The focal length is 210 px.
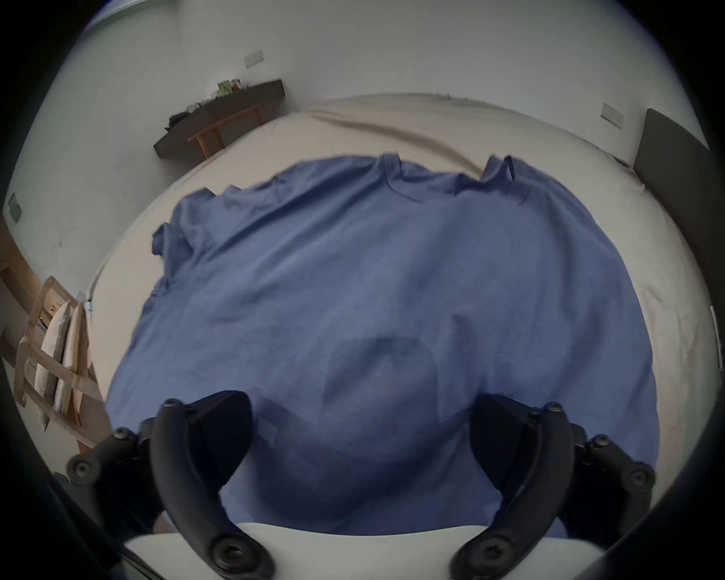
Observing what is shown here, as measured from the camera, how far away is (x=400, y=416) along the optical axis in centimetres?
11.3

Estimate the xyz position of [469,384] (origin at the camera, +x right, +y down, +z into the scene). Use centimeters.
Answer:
(6.7, 5.9, 11.7)

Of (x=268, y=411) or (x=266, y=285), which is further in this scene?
(x=266, y=285)

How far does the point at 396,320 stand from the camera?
5.73 inches

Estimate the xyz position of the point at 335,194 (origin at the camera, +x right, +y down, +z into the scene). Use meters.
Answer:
(-0.030, -0.107, 0.222)

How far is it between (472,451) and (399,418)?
0.169ft

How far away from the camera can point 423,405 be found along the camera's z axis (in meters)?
0.12

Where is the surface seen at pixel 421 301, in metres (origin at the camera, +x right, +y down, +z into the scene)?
(0.042, 0.007, 0.153)

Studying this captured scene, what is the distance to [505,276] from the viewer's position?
15.4cm

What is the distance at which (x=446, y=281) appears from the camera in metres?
0.16

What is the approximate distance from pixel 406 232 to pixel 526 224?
13.7cm

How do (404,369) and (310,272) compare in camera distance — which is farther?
(310,272)

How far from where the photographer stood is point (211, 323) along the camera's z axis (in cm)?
16.4

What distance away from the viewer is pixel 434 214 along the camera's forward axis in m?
0.20

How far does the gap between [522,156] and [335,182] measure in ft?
1.03

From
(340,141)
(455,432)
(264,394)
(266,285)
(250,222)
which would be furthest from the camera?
(340,141)

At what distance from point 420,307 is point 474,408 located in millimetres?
79

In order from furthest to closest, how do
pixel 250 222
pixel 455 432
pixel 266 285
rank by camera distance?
1. pixel 250 222
2. pixel 266 285
3. pixel 455 432

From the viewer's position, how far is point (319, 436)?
0.11m

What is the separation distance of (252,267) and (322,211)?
94mm

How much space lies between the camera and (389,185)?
23.8 cm

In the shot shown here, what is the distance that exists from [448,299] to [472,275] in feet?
0.11

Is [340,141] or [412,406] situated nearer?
[412,406]
